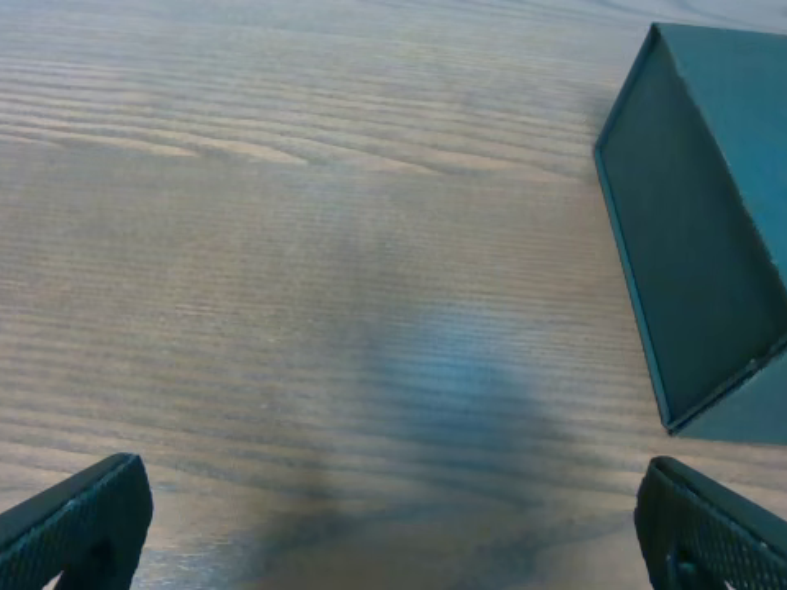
Operator: whats the distance to the box @ x=755, y=141 from the gripper fingers
Use a full sentence.
Robot: Right now, the box @ x=755, y=141 is 20.5 centimeters from the gripper tips.
